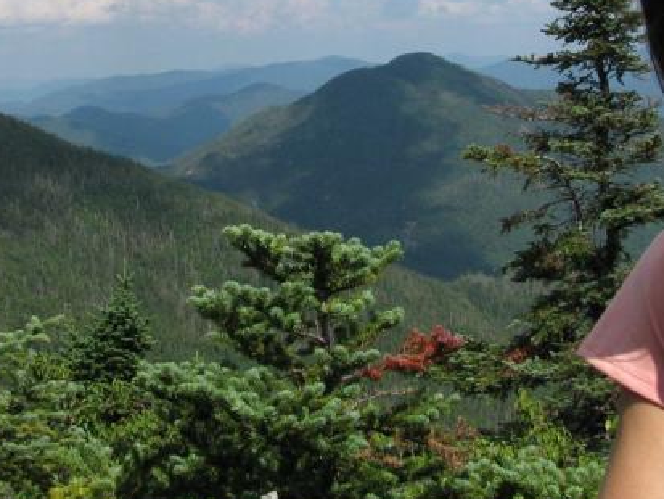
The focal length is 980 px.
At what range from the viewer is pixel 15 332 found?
8794mm

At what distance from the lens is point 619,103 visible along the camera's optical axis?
634 inches

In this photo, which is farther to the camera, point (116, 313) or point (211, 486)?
point (116, 313)

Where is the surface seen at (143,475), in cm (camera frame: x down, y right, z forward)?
(167, -143, 753)

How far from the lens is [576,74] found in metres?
16.5

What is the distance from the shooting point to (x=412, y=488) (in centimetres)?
697

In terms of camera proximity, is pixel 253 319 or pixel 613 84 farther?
pixel 613 84

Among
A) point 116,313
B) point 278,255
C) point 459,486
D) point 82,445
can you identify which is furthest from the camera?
point 116,313

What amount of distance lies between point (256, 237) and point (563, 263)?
9.73m

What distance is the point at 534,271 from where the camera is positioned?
55.3ft

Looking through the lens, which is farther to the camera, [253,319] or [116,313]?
[116,313]

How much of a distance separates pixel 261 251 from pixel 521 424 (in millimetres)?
5466

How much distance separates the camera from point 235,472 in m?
7.39

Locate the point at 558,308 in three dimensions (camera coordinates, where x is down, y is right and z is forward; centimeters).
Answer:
(89, 362, 1651)

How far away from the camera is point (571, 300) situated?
1655 cm

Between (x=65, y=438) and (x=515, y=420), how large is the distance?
249 inches

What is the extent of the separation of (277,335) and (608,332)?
629 cm

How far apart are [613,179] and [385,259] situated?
9.14 m

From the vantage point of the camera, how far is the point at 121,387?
21438 millimetres

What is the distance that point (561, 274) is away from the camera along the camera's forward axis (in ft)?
55.4

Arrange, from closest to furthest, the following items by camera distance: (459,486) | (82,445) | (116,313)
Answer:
(459,486), (82,445), (116,313)

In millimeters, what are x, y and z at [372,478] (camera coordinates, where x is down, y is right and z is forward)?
(1597, 262, 7285)

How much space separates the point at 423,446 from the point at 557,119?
9.66 meters
